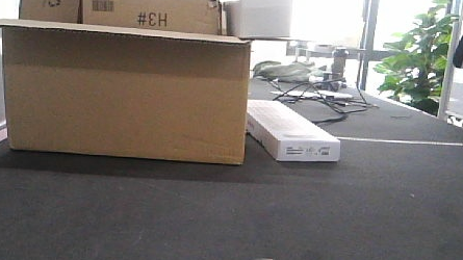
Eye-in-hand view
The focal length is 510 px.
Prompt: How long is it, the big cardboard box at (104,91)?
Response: Roughly 43.9 centimetres

